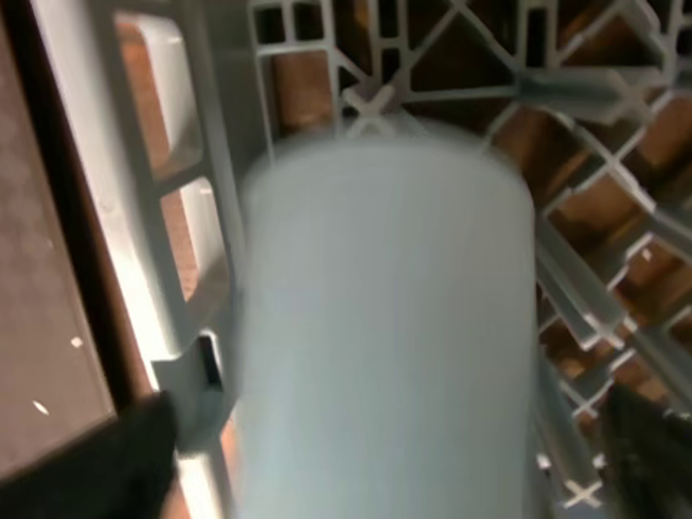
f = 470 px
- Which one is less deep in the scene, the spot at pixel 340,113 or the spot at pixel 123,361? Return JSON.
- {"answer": "spot at pixel 340,113"}
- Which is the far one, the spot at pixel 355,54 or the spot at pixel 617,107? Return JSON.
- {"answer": "spot at pixel 355,54"}
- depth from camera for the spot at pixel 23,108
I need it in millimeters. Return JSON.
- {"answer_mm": 198}
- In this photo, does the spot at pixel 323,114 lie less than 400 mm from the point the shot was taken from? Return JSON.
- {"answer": true}
